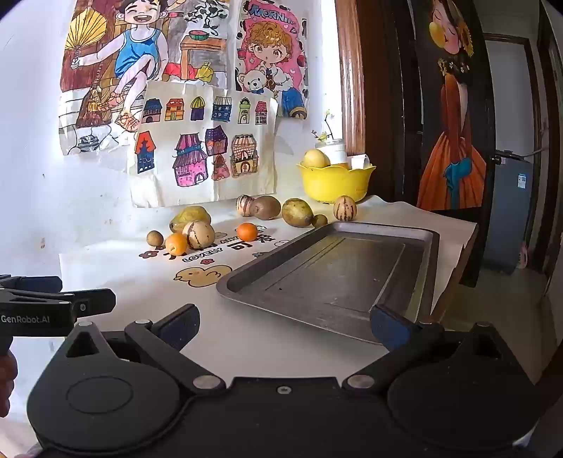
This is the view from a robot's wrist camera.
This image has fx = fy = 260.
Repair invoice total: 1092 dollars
Please tell me the depth of the tray at pixel 246,282 as seen from the camera. Give it in inches.
Answer:
11.3 inches
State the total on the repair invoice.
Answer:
The repair invoice total is 1092 dollars.
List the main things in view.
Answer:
Tray, round fruits, yellow bowl, wall drawings, door, gripper
So how far away from us is the surface at 277,376 in this picture in inches?
Answer:
6.4 inches
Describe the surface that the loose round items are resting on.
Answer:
They are resting on a pale tabletop or covering decorated with cartoon-like drawings.
Of the surface at 327,63 and the surface at 193,150, which has the smaller depth?
Answer:
The surface at 193,150
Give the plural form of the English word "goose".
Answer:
The plural of "goose" is "geese".
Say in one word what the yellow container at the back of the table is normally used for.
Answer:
Holding
